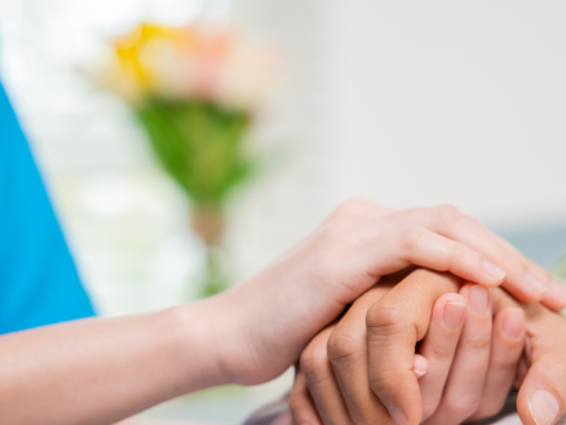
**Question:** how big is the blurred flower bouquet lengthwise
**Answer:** 36 cm

